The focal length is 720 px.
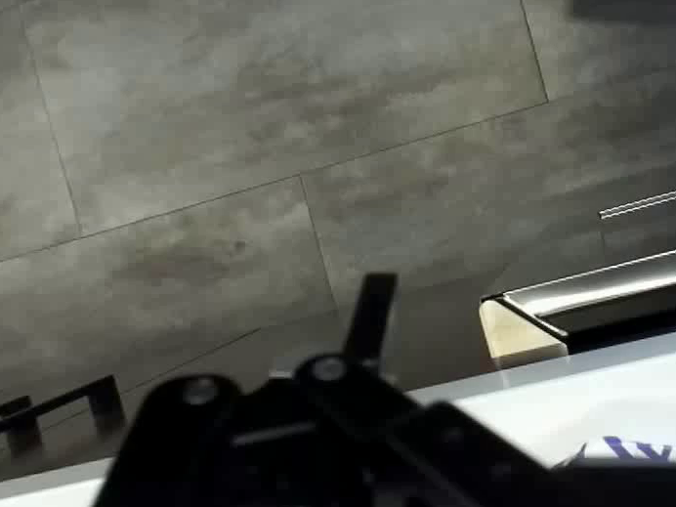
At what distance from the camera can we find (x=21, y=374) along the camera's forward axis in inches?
61.79

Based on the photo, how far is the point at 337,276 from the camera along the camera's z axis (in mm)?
1303

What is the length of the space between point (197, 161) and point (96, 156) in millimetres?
214

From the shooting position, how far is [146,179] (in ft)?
4.669

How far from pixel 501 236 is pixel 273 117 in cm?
46.5

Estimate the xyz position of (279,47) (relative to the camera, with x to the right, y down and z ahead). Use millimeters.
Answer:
(-101, -370, 1304)

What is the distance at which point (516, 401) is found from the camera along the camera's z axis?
0.357 meters

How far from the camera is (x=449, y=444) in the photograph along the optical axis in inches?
3.54

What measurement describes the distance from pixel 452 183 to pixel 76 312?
31.21 inches

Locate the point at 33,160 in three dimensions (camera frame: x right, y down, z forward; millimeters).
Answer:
(-583, -183, 1506)

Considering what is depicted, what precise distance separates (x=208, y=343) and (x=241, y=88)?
1.566 feet

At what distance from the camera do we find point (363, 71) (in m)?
1.255

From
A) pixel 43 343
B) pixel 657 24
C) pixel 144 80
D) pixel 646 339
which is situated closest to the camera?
pixel 646 339

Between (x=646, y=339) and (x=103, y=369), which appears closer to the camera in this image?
(x=646, y=339)

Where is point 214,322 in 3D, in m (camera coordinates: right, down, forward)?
(-0.224, 0.128, 1.397)

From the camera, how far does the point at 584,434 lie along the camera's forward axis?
34.6cm

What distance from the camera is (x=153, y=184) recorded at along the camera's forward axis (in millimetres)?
1418

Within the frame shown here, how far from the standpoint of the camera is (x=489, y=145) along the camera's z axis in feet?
3.901

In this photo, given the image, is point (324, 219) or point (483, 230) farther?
point (324, 219)

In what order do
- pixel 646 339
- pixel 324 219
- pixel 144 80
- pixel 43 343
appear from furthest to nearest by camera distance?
1. pixel 43 343
2. pixel 144 80
3. pixel 324 219
4. pixel 646 339

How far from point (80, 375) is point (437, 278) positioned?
74.9cm

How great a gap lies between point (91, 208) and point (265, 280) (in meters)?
0.383

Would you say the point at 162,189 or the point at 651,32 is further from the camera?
the point at 162,189
